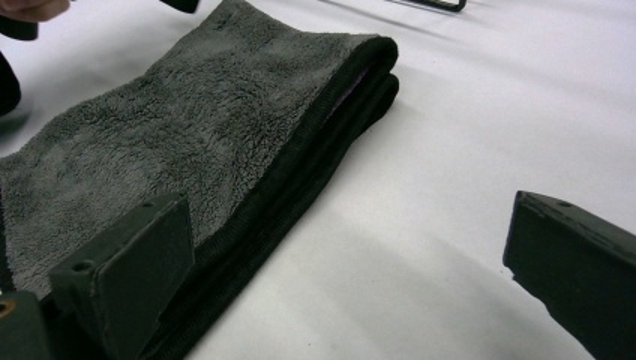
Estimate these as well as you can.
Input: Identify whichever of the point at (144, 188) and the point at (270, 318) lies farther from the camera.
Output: The point at (144, 188).
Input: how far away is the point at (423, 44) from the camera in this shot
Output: 7.8 in.
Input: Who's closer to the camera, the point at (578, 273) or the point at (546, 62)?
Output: The point at (578, 273).
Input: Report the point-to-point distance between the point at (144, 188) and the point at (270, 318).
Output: 3.4 in.
